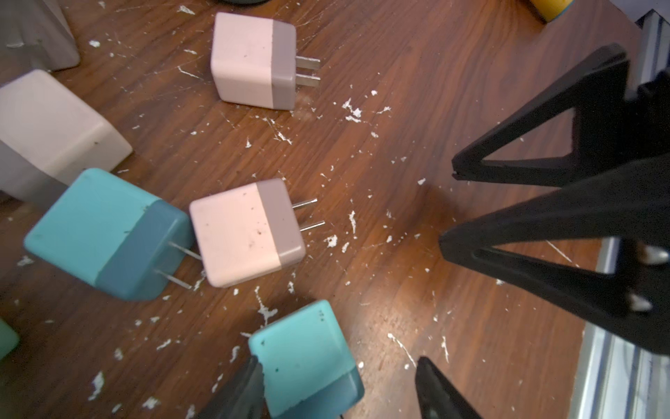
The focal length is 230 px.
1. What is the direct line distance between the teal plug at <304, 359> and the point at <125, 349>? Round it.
9 centimetres
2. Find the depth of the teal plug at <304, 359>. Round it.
10 centimetres
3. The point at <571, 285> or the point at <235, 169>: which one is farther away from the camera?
The point at <235, 169>
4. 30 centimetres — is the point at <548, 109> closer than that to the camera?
Yes
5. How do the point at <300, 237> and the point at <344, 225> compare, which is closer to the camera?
The point at <300, 237>
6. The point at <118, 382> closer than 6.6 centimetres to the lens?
No
